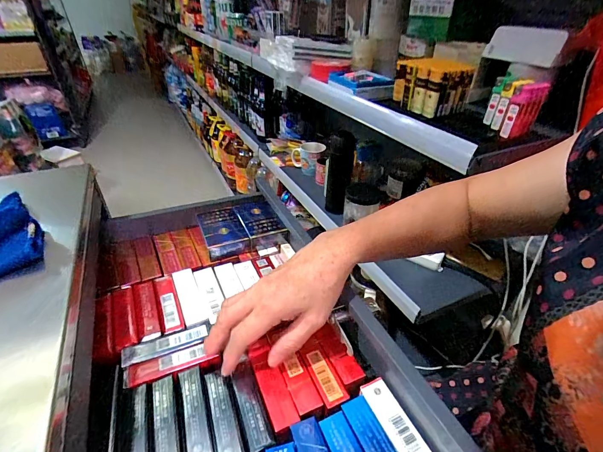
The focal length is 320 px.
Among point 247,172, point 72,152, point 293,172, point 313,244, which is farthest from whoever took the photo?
point 72,152

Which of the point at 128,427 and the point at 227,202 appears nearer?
the point at 128,427

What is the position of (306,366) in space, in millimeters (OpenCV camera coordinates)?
(5, 132, 302)

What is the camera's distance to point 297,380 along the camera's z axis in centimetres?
29.3

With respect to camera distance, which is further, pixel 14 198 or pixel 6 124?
pixel 6 124

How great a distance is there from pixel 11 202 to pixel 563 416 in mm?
471

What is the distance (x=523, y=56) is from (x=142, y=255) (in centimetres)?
70.8

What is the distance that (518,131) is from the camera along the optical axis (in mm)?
435

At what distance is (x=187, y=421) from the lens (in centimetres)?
26.3

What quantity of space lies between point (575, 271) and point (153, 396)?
0.338m

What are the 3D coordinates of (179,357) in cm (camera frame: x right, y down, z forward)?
(-11.7, 12.6, 30.7)

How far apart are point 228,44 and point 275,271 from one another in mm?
1334

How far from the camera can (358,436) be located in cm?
25.5

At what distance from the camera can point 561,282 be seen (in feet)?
0.699

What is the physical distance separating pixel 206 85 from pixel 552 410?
2.289m

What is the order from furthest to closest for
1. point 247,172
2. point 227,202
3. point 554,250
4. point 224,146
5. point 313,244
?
point 224,146 → point 247,172 → point 227,202 → point 313,244 → point 554,250

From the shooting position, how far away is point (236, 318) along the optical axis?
276 millimetres

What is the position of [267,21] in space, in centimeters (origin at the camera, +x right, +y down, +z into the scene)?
(-11.8, -70.3, 109.5)

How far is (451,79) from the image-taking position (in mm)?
489

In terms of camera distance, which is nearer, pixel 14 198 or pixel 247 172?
pixel 14 198

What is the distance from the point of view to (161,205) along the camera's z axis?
2170 millimetres

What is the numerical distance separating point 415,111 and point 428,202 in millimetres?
263

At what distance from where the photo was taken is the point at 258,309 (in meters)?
0.264
